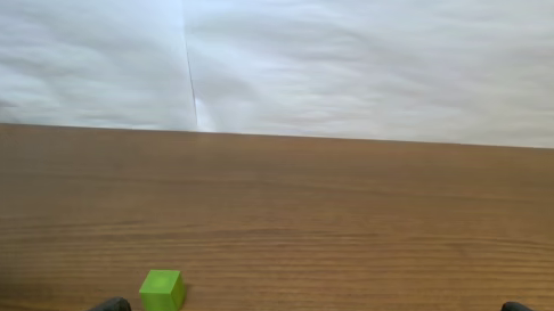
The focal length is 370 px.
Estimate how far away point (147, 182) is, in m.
0.50
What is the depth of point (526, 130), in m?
0.62
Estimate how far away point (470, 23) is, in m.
0.53
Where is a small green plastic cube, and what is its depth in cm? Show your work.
Position in the image: (163, 288)
Opposite edges: (139, 292), (185, 292)
Size in pixels = 185 - 139 = 46 px
Actual size ~ 3.6 cm
Distance = focal length * actual size / size in pixels = 370 * 3.6 / 46 = 29.0 cm
